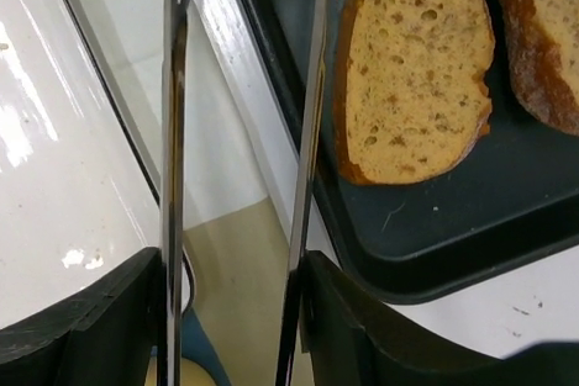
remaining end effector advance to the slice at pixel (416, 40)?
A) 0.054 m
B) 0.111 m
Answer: B
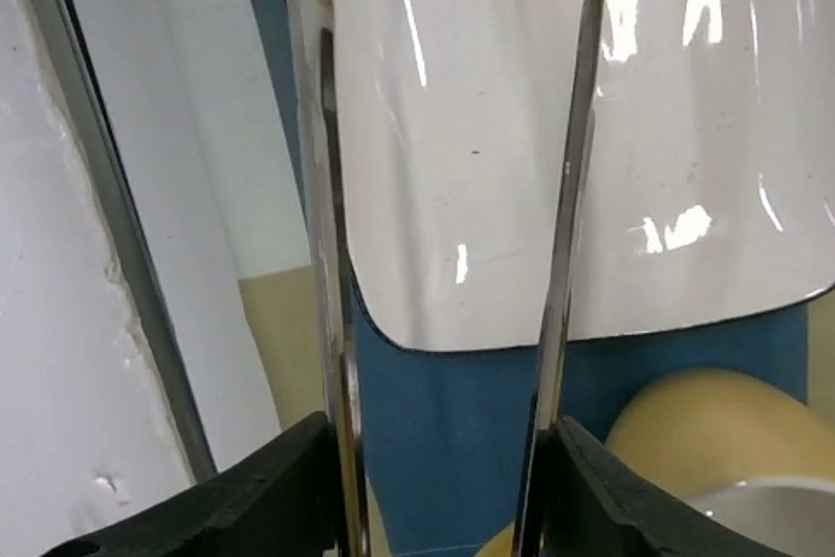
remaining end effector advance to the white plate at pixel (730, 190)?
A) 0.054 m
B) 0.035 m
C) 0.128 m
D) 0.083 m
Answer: D
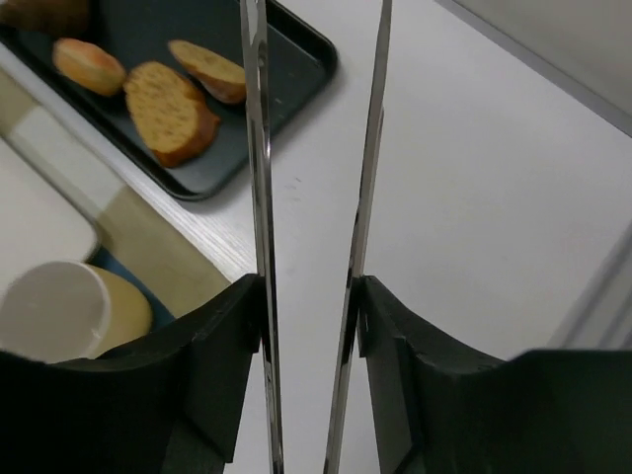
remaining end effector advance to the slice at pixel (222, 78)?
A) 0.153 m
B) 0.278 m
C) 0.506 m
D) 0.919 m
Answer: B
